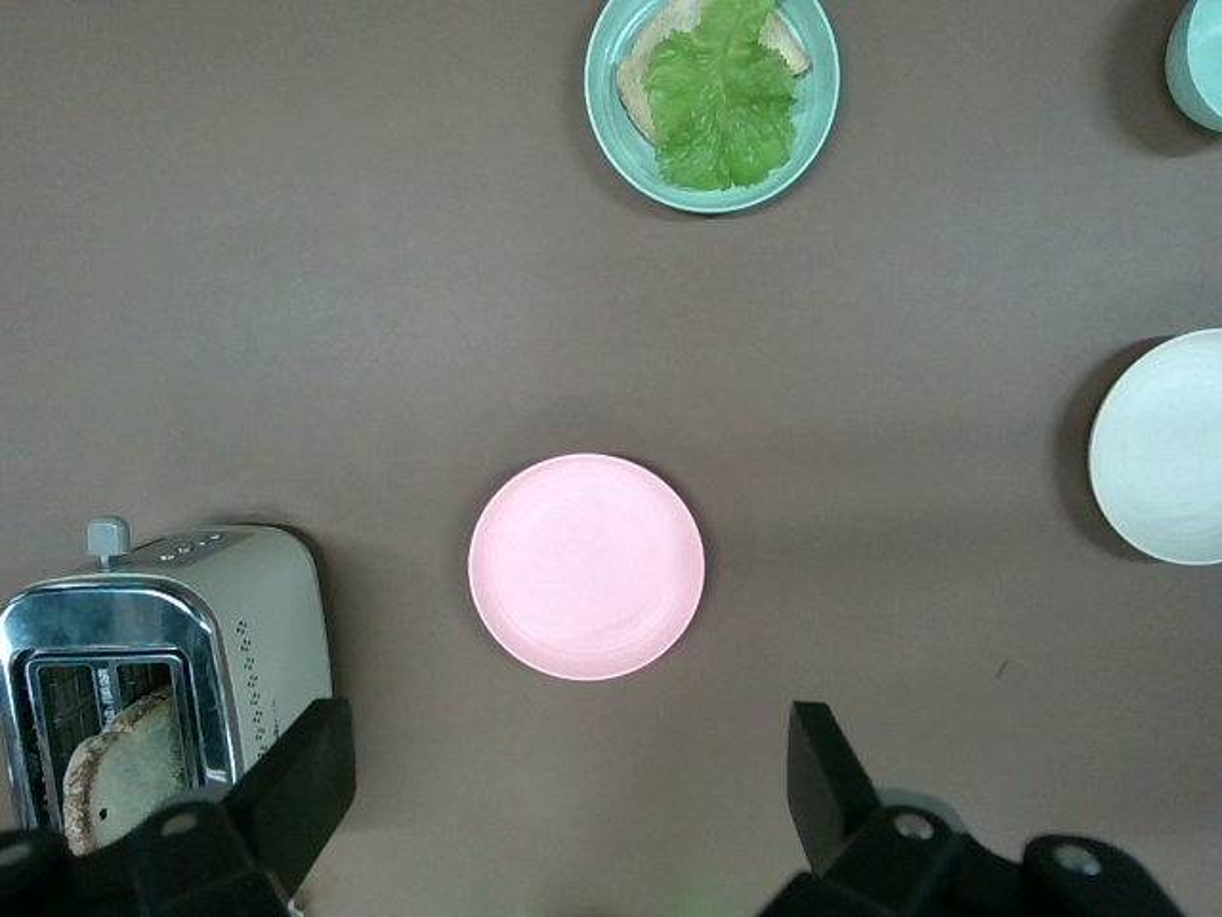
(1) Looking at the pink plate at (587, 554), how wide is it? [cm] Round it.
Solution: Around 20 cm.
(2) For the log: distance between the pink plate at (587, 554) and the blue plate at (812, 96)? [cm] Round it.
Solution: Around 41 cm.
